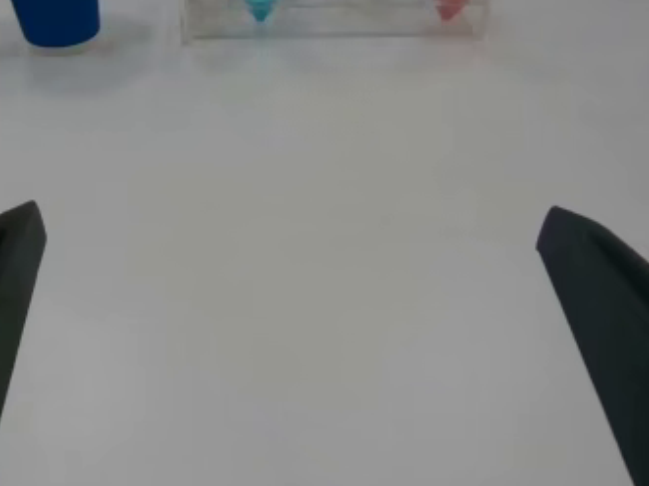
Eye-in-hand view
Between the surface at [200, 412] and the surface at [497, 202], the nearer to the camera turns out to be the surface at [200, 412].
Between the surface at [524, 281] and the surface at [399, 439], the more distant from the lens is the surface at [524, 281].
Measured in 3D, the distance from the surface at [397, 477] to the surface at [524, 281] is thirteen centimetres.
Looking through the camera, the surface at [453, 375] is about twenty-eight centimetres away.
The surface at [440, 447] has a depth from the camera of twenty-five centimetres.
